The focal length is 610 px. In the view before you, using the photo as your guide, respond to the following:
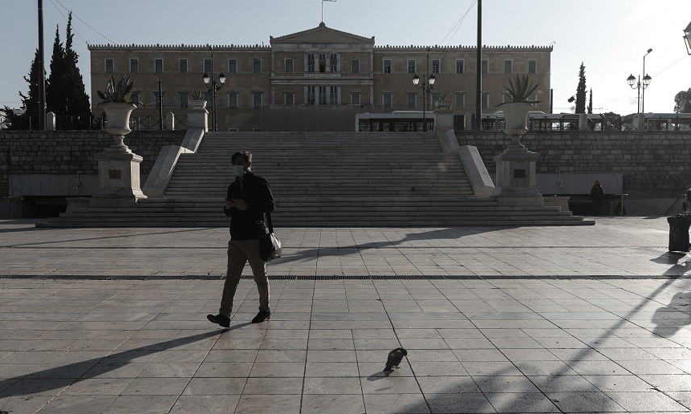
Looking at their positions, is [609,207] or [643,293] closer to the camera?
[643,293]

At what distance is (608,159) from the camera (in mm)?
31399

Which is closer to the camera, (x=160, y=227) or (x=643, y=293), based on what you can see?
(x=643, y=293)

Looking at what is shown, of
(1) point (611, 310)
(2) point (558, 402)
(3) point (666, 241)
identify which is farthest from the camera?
(3) point (666, 241)

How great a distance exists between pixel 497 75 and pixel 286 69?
76.1 feet

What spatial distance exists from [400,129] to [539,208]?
22.2m

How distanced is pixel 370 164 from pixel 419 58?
45.0 metres

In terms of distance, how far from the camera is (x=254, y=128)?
220ft

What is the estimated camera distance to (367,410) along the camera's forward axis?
3.76m

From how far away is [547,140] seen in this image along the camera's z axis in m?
31.2

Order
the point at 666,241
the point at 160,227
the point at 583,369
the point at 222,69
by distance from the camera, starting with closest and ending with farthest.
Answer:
the point at 583,369
the point at 666,241
the point at 160,227
the point at 222,69

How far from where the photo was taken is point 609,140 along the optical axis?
31387 mm

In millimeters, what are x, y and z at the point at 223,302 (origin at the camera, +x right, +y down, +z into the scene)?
(-1179, 919, 5906)

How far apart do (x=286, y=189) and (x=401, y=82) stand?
154 feet

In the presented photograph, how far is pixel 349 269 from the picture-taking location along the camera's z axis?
9.73 m

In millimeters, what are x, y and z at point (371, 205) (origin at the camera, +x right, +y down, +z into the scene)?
(814, -38, 19494)

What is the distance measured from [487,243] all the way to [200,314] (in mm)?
8706

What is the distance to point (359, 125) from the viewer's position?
138 feet

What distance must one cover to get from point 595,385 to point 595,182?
26518 millimetres

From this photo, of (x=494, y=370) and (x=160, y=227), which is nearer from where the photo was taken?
(x=494, y=370)

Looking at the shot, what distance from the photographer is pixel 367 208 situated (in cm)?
1940

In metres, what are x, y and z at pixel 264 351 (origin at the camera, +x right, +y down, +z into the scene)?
(-0.68, 1.21, 5.13)

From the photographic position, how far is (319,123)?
62099mm
